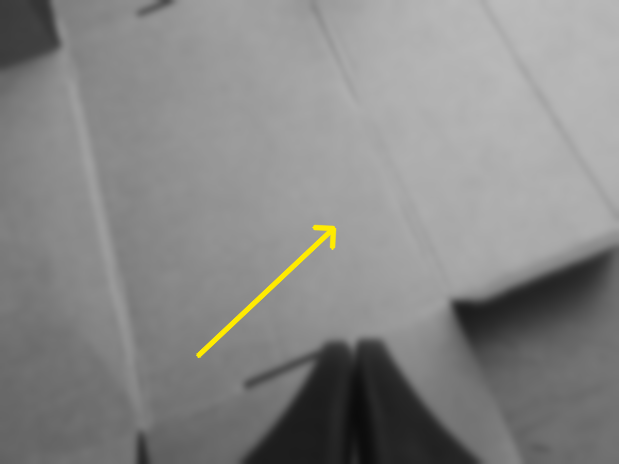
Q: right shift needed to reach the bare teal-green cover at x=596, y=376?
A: Yes.
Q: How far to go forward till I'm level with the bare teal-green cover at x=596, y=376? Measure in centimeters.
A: 13.0 centimeters.
